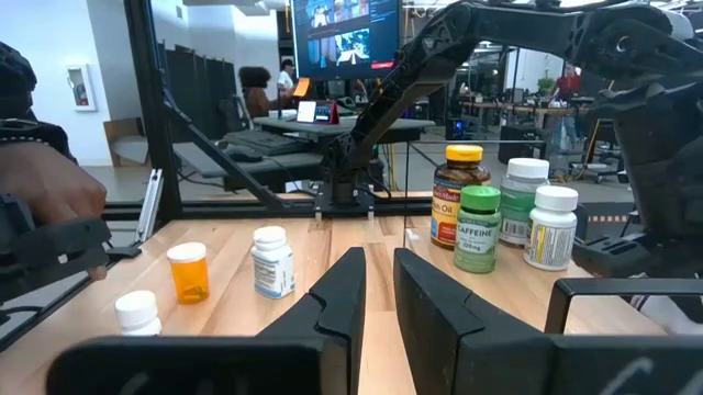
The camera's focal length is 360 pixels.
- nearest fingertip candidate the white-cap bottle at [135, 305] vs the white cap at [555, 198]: the white-cap bottle
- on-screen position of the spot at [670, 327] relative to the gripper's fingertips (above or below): below
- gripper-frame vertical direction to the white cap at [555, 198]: down
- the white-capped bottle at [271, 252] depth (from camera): 43.7 cm
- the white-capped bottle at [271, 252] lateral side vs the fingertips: left
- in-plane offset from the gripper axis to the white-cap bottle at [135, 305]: 20.8 cm left, 15.2 cm down
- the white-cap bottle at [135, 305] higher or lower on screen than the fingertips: lower
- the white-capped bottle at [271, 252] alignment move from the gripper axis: 10.6 cm left, 16.0 cm down
